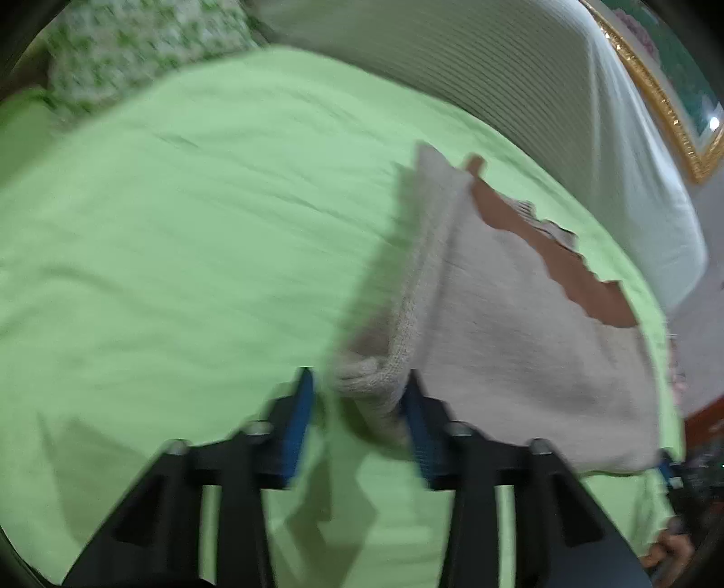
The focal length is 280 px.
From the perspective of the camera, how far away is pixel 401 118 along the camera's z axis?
30.5 centimetres

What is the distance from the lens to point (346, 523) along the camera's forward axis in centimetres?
11.0

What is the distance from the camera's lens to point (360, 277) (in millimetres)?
187

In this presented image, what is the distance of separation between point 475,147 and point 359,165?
211mm

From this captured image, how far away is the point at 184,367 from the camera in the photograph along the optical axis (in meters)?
0.122

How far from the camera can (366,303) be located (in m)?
0.179

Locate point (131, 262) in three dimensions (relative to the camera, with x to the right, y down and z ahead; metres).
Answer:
(-0.142, -0.024, 0.133)

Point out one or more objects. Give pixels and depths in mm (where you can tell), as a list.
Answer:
- green patterned pillow (136, 50)
- green bed sheet (181, 249): 151 mm
- beige knit garment (521, 326)
- brown band (566, 267)
- white striped cushion (521, 82)

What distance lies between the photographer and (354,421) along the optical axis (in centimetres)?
14.1

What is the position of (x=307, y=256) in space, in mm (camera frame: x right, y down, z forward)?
(-32, -29, 181)

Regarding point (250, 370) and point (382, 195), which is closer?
point (250, 370)

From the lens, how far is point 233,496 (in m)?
0.051

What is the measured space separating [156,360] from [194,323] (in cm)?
3.0

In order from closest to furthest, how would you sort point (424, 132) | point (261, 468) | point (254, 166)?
point (261, 468) → point (254, 166) → point (424, 132)

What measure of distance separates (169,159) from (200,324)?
0.529 feet

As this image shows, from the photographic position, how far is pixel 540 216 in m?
0.334

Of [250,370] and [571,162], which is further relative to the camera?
[571,162]

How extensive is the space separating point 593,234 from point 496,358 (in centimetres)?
47.8
